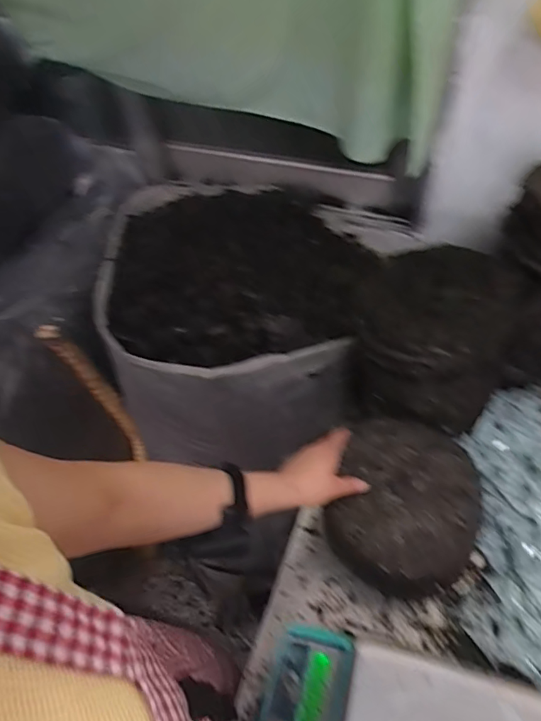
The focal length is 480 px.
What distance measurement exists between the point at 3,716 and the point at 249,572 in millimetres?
1164

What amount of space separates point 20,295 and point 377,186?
2.450 ft

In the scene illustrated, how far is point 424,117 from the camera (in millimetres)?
758

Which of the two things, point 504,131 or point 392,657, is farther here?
point 504,131

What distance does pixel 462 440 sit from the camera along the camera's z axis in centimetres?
72.7

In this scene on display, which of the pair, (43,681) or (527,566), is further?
(527,566)

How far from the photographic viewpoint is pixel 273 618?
66.4 centimetres

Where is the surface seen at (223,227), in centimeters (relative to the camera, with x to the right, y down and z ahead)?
(-8.9, -24.9, 90.3)

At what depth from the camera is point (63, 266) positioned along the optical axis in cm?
91.7

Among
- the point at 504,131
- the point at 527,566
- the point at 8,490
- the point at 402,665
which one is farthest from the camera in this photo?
the point at 504,131

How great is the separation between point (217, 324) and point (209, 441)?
213mm

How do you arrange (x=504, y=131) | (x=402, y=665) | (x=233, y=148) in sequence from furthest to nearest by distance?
(x=233, y=148), (x=504, y=131), (x=402, y=665)

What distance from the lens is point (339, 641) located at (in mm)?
525

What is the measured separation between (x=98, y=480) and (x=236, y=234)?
58.8cm

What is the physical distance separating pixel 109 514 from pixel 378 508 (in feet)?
1.107

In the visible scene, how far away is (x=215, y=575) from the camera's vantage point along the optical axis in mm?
1290

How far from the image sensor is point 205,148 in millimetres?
1008

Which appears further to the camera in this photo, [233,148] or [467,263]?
[233,148]

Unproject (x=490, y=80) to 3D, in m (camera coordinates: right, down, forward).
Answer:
(0.320, -0.407, 0.702)

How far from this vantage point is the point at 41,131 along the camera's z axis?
41.27 inches

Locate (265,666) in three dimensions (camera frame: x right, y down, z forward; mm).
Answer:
(-6, 396, 624)

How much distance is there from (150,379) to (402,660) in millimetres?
497

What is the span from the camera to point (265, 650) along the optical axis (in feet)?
2.088
